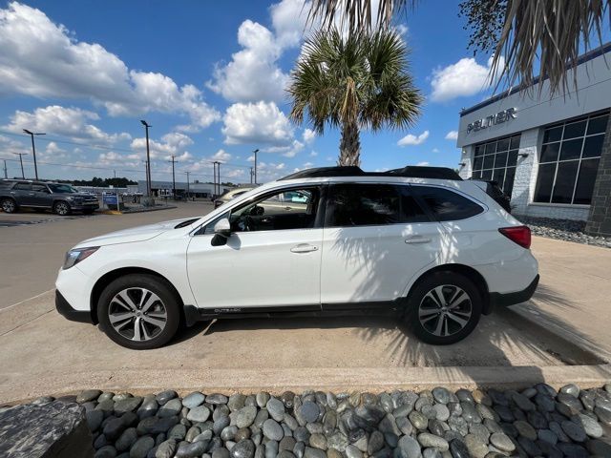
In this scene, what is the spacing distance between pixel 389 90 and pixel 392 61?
594 millimetres

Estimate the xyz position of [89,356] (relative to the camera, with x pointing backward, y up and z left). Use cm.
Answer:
(-276, -122, 207)

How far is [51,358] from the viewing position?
2.72 metres

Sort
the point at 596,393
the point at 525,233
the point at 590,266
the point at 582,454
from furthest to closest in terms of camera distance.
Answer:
the point at 590,266 → the point at 525,233 → the point at 596,393 → the point at 582,454

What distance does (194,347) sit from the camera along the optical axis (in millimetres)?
2883

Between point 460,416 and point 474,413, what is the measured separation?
0.10m

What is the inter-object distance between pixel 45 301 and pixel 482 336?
5.52 meters

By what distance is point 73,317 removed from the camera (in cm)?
281

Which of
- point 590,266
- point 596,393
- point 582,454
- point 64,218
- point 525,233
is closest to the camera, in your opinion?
point 582,454

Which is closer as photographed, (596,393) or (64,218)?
(596,393)

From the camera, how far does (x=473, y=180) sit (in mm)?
3281

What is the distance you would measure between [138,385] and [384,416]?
188 cm

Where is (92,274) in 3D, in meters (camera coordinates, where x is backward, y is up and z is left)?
(-2.72, -0.43, 2.02)

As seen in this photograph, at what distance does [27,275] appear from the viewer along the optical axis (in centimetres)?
512

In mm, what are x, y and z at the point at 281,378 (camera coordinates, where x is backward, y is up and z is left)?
(-2314, -1200, 195)

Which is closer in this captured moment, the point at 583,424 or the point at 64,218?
the point at 583,424

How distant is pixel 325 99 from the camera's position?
657 centimetres

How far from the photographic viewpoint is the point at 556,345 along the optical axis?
2941mm

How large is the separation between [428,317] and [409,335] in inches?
14.9

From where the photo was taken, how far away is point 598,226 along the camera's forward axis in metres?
9.04

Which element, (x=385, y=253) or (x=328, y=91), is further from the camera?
(x=328, y=91)

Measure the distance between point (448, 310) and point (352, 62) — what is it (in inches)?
232

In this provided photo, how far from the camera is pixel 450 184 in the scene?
120 inches
